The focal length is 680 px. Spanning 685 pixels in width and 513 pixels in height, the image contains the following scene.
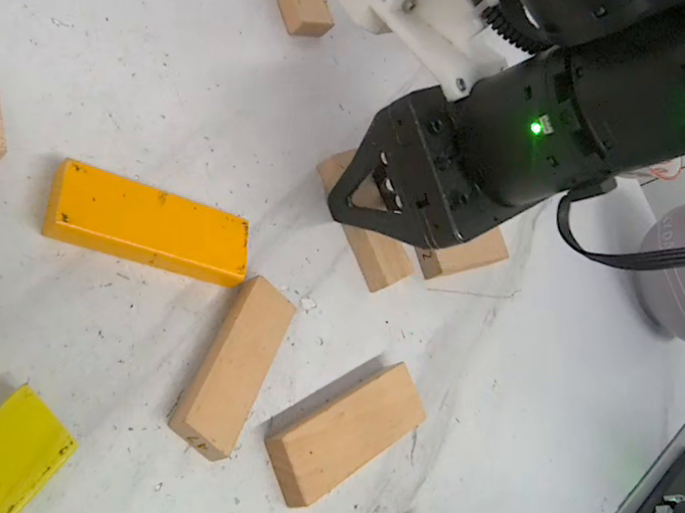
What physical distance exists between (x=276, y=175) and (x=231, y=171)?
2.9 centimetres

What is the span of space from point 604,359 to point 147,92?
1.273ft

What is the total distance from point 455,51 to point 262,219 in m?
0.122

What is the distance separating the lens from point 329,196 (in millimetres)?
373

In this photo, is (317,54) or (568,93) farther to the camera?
(317,54)

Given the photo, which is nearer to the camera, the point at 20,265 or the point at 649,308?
the point at 20,265

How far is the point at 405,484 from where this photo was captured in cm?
36.5

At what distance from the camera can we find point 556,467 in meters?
0.455

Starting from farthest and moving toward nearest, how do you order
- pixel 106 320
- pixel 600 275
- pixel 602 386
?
pixel 600 275 > pixel 602 386 > pixel 106 320

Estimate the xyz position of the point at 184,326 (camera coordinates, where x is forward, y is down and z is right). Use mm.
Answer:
(300, 28, -70)

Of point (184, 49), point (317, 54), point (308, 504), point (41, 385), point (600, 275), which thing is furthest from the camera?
point (600, 275)

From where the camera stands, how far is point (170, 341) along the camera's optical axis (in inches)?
11.54

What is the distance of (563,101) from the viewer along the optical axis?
0.269 m

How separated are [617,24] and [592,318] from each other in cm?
35.2

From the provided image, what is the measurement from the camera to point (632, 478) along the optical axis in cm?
51.4

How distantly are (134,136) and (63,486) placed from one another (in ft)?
0.471

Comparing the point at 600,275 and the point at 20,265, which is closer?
the point at 20,265

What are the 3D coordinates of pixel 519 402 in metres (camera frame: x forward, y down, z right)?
(0.451, 0.083, 0.108)

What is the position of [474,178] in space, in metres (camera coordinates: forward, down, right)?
(0.304, -0.033, 0.057)

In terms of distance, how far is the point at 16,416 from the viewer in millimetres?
229

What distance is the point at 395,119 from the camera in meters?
0.298

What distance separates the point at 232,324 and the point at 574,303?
32.0 centimetres

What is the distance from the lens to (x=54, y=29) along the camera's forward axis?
293 mm
